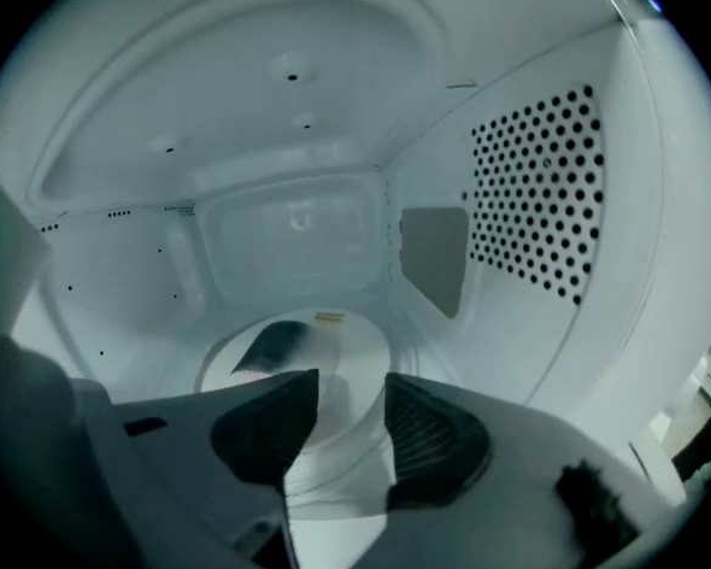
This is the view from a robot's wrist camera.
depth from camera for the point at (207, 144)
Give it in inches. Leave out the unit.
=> 4.0
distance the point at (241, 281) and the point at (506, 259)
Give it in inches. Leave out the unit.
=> 11.8
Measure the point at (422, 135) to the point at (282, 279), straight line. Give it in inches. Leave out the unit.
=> 9.4
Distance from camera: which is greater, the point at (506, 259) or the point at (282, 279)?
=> point at (282, 279)
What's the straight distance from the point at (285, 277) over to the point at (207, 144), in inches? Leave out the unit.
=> 7.4
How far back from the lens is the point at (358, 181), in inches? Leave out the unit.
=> 8.4
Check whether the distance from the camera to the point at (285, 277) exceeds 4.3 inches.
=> yes
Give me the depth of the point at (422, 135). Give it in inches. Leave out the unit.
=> 4.3
